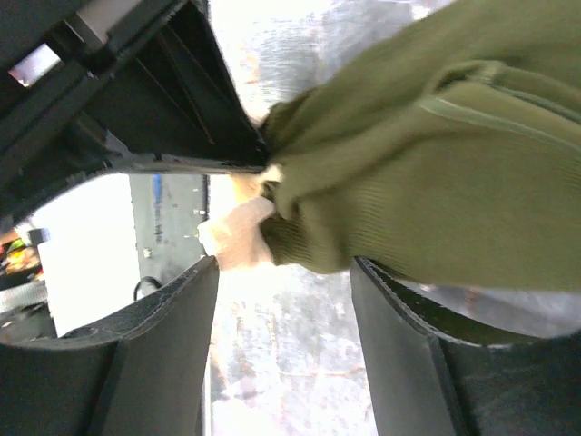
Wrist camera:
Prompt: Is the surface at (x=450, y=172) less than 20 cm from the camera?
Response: yes

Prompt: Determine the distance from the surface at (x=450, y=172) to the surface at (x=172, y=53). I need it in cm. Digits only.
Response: 10.3

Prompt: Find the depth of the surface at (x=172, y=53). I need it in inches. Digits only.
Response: 4.9

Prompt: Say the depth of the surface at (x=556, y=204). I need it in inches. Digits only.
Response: 3.8

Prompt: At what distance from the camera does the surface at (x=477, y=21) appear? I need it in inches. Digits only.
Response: 4.0

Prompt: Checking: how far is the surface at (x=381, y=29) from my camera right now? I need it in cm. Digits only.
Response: 13.0

